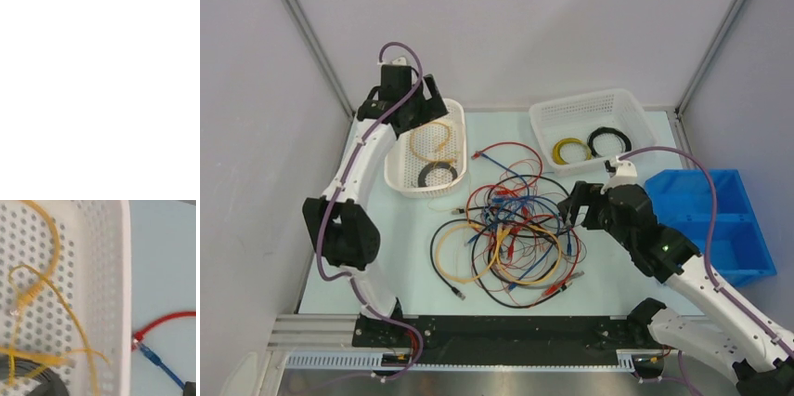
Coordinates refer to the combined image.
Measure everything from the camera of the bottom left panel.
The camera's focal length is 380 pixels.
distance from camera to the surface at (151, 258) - 18.7 in.
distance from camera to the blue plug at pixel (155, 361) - 16.9 in.
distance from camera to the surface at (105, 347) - 14.8 in.
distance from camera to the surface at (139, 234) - 18.8 in.
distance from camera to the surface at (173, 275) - 18.8 in.
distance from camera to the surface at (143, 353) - 17.4 in.
